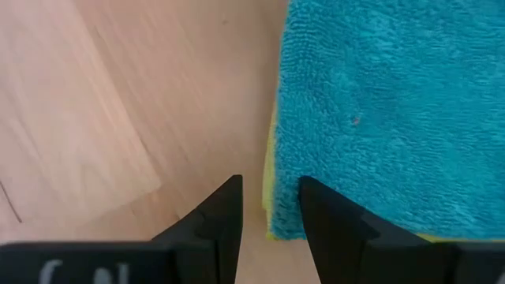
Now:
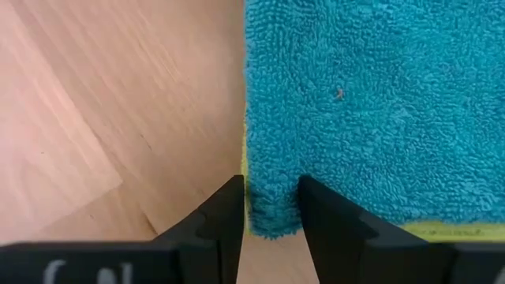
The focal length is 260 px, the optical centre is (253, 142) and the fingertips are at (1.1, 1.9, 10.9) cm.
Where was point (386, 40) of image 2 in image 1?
[388, 83]
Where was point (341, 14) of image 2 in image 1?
[356, 58]
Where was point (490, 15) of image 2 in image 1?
[473, 69]
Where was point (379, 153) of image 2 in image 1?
[382, 172]
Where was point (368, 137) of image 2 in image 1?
[371, 158]
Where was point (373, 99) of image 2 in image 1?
[375, 129]
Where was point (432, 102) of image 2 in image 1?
[423, 135]
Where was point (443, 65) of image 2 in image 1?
[434, 106]
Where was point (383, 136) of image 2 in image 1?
[383, 159]
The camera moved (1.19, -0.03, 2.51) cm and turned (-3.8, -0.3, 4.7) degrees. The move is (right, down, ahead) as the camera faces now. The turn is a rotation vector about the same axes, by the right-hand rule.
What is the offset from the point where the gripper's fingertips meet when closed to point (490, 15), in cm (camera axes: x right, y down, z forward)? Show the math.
Same point in image 1: (473, 69)
Lens distortion: small, but the parallax is too slight for a reliable depth
Depth: about 12.4 cm
Right of the camera = (x - centre x) * depth / focal length = (490 - 253) * 12.4 / 260 = 11.3 cm
Down from the camera = (y - centre y) * depth / focal length = (15 - 142) * 12.4 / 260 = -6.1 cm
Offset = (right, down, depth) - fingertips = (11.3, -6.1, 12.4) - (1.1, 1.9, 10.9) = (10.2, -8.0, 1.5) cm
Between the fingers? no
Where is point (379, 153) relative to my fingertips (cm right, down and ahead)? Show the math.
Same point in image 1: (382, 172)
Lens distortion: small
Corrected for the turn = (382, 172) rotated by (3.8, 0.3, -4.7) degrees = (384, 144)
Parallax in y = 144 - 153 = -9 px, too small to triangulate
Depth: about 11.7 cm
Right of the camera = (x - centre x) * depth / focal length = (379 - 253) * 11.7 / 260 = 5.7 cm
Down from the camera = (y - centre y) * depth / focal length = (153 - 142) * 11.7 / 260 = 0.5 cm
Offset = (right, down, depth) - fingertips = (5.7, 0.5, 11.7) - (1.1, 1.9, 10.9) = (4.6, -1.4, 0.8) cm
Between the fingers? maybe
